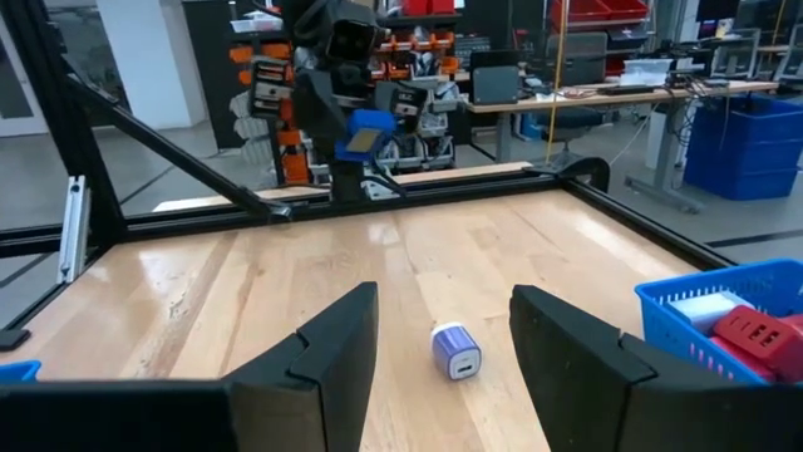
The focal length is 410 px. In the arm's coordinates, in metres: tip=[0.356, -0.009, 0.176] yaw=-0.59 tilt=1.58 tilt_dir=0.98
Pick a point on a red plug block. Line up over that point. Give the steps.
Red plug block: at (768, 338)
Going straight down, the gripper lands: below the image
Offset right in the image ≈ 0.214 m
Offset up in the image ≈ 0.121 m
Image right, in the arm's axes = (cos(yaw), sin(yaw)) = (cos(-0.59), sin(-0.59)) = (0.831, -0.556)
Image up, in the arm's axes = (-sin(yaw), cos(yaw)) = (0.556, 0.831)
Move = offset right * image right + offset up * image up = 0.214 * (0.831, -0.556) + 0.121 * (0.556, 0.831) = (0.245, -0.018) m
New position = tip + move = (0.356, -0.009) + (0.245, -0.018) = (0.601, -0.027) m
Length of the move = sqrt(0.245^2 + (-0.018)^2) = 0.246 m
Lined up before the move (within 0.02 m)? 0.246 >= 0.02, so no
